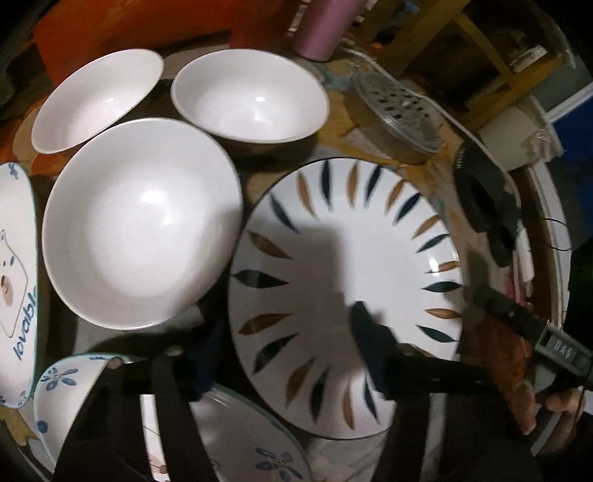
Prompt: Depth-wise, which is further back, the large white bowl at pixel (141, 223) or the spot at pixel (306, 252)? Answer in a sentence.
Response: Of the large white bowl at pixel (141, 223) and the spot at pixel (306, 252), the more remote from the camera is the spot at pixel (306, 252).

Prompt: How much further from the lens than the spot at pixel (116, 263) is the leaf-patterned plate at pixel (334, 260)? Answer in a sentence.
Response: The range offset of the leaf-patterned plate at pixel (334, 260) beyond the spot at pixel (116, 263) is 6.0 cm.

Prompt: Range to the spot at pixel (122, 252)? Answer in a sentence.
Response: The camera is separated from the spot at pixel (122, 252) by 10.6 cm.

